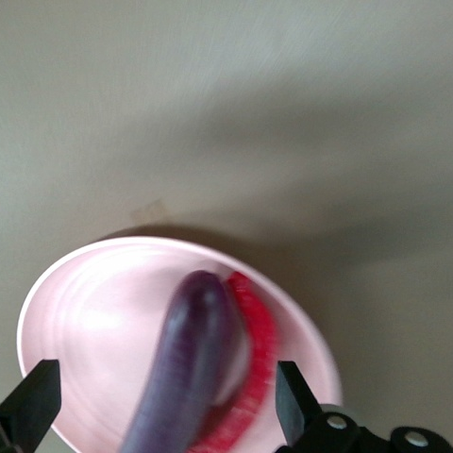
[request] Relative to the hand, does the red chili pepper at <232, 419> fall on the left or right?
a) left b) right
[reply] b
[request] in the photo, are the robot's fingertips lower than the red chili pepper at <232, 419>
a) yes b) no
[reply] b
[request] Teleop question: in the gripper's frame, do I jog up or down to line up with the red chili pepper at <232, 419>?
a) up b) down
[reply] b
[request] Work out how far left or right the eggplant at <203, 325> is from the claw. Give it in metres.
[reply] 0.016 m right.
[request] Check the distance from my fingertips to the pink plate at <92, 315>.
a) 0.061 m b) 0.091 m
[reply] b
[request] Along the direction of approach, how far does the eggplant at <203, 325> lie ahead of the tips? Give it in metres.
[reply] 0.018 m.
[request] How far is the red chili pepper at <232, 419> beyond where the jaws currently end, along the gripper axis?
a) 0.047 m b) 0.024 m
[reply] a
